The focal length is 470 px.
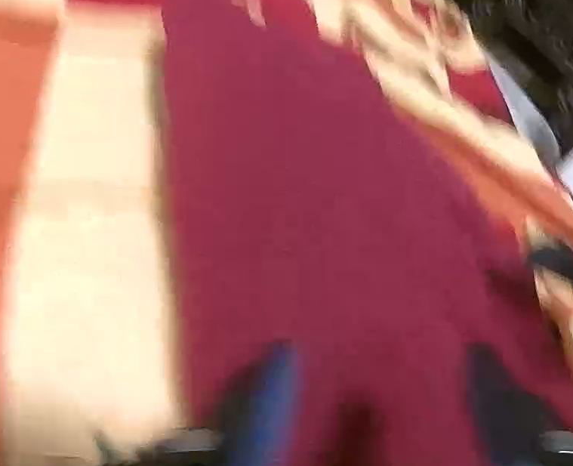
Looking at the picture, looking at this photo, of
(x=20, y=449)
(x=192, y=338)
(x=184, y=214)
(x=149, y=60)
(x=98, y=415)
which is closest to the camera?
(x=20, y=449)

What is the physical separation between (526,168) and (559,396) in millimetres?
275

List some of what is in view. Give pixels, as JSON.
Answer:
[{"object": "dark maroon garment", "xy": [321, 218]}]

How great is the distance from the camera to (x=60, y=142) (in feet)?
0.690

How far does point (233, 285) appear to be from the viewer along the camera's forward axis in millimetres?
204

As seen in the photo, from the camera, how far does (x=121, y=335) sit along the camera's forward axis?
174 mm

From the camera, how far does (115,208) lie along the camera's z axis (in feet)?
0.682

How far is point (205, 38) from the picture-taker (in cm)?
28.0

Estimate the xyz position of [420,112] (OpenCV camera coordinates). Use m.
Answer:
(0.115, -0.107, 0.387)

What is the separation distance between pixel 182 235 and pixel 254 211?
3.9cm

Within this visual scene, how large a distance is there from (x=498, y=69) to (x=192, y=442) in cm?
106.5

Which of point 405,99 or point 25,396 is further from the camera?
point 405,99

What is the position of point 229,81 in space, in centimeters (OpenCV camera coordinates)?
(-3.6, -9.0, 26.7)

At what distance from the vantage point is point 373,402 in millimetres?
193

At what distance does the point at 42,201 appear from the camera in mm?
192

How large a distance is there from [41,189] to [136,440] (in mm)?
118

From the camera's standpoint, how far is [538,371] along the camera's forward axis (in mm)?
274

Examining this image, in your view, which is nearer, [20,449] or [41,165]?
[20,449]
